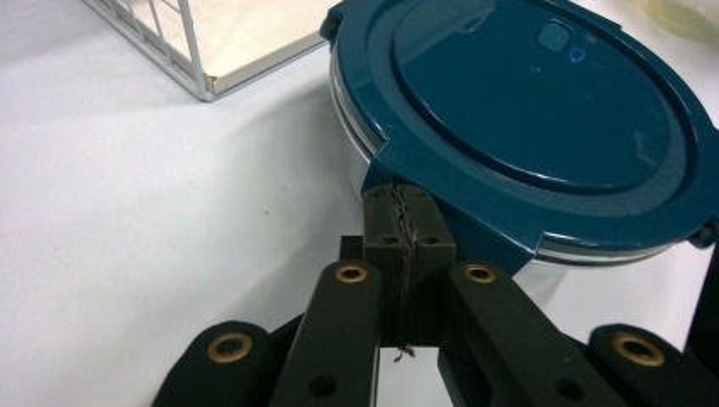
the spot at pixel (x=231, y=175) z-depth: 17 cm
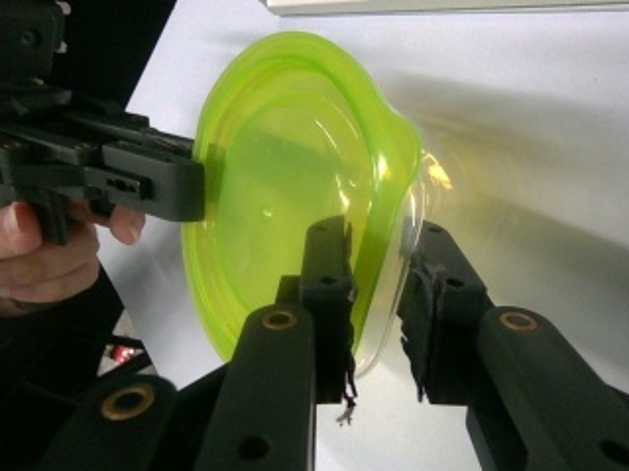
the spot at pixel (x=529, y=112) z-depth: 15 cm
